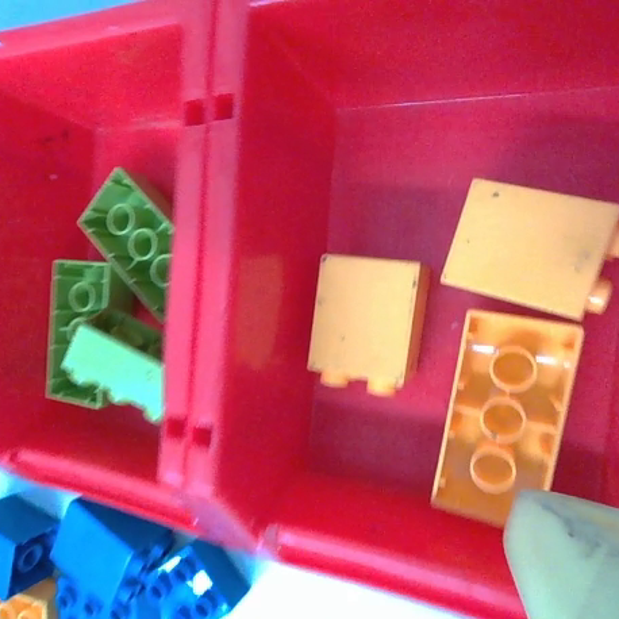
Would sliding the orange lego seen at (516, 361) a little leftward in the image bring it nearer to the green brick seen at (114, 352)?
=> yes
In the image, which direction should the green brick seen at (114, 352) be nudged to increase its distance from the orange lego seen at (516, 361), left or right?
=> left
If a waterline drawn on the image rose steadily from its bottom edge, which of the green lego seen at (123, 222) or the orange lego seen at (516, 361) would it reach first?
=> the orange lego
